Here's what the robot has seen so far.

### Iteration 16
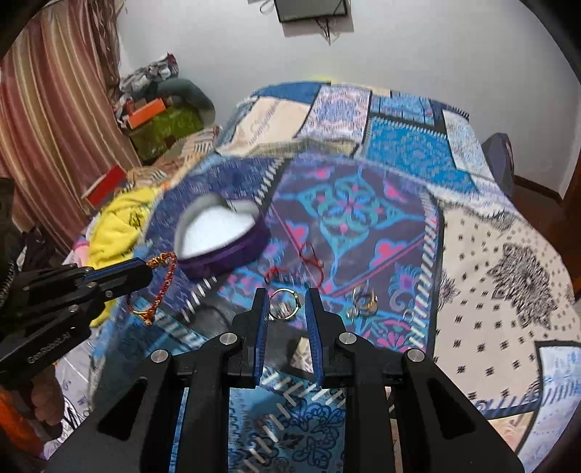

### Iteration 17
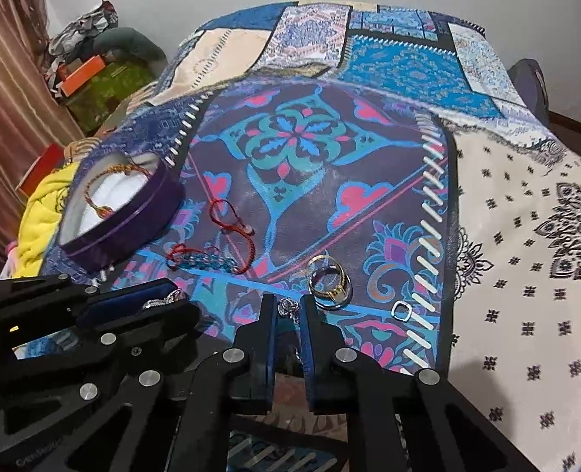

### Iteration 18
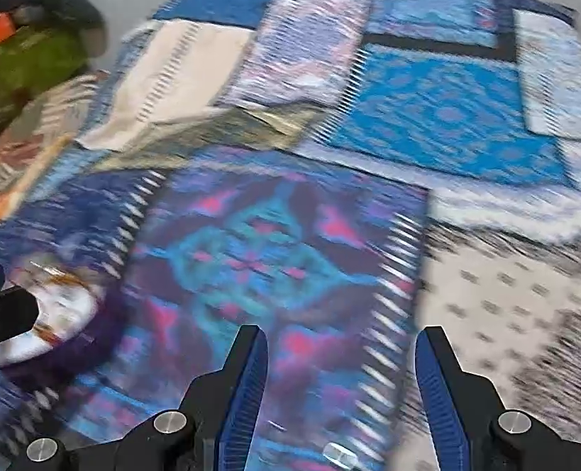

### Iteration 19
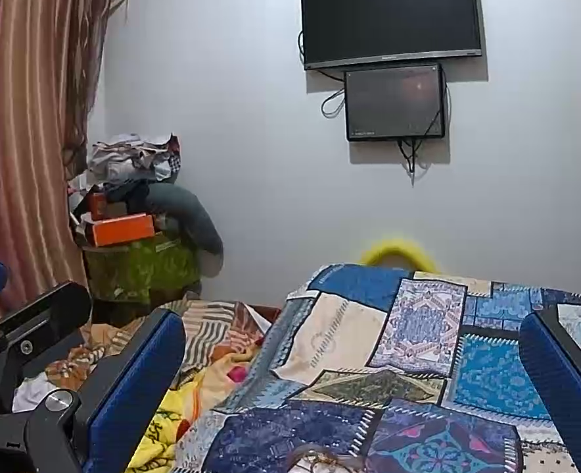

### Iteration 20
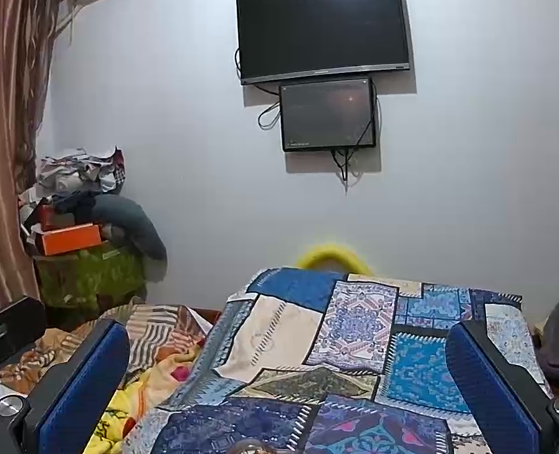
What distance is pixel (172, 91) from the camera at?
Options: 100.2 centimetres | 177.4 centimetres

177.4 centimetres

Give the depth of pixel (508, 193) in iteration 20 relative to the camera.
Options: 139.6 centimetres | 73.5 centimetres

139.6 centimetres

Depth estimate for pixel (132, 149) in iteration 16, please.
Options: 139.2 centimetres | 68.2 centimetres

139.2 centimetres

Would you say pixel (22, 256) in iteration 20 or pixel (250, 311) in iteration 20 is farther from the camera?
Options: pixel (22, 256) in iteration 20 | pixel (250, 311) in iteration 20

pixel (22, 256) in iteration 20

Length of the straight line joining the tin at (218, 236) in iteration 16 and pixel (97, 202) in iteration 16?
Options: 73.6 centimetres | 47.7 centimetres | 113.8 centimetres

113.8 centimetres

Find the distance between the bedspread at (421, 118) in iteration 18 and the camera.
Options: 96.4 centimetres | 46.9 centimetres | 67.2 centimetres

46.9 centimetres

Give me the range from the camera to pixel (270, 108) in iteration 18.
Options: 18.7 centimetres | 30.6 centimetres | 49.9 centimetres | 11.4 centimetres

49.9 centimetres

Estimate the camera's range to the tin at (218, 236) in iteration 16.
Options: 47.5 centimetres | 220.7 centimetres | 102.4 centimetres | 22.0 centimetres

22.0 centimetres

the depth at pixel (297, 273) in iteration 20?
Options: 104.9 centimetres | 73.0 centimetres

104.9 centimetres

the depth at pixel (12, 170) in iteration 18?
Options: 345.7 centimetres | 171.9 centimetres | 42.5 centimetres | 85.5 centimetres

85.5 centimetres

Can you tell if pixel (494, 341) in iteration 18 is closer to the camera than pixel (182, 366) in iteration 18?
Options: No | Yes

Yes

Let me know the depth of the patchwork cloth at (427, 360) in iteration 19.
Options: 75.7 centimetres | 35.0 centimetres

75.7 centimetres

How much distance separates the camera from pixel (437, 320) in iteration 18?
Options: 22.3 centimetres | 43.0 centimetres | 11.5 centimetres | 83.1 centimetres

22.3 centimetres

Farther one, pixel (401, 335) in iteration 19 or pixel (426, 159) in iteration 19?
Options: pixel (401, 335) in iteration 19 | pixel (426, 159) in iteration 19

pixel (426, 159) in iteration 19

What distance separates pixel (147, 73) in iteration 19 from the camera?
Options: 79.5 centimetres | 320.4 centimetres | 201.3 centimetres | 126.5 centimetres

201.3 centimetres

